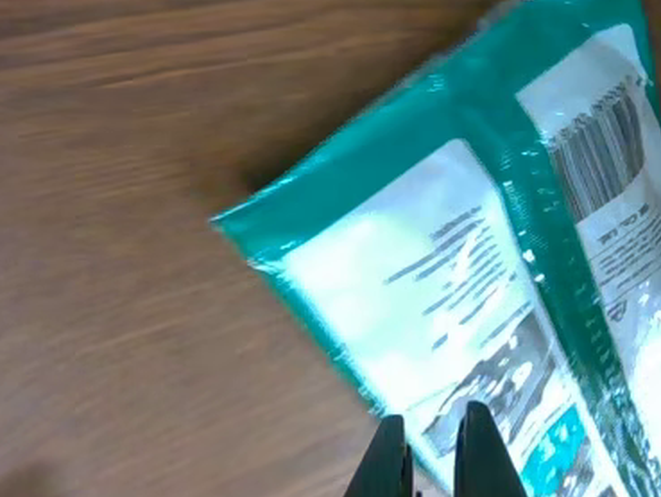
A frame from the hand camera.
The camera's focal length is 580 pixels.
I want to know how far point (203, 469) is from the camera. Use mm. 180 mm
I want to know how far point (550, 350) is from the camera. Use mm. 187 mm
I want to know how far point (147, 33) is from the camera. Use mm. 143 mm
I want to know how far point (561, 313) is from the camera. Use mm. 184 mm
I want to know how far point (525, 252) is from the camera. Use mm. 170 mm
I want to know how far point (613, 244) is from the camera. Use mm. 183 mm
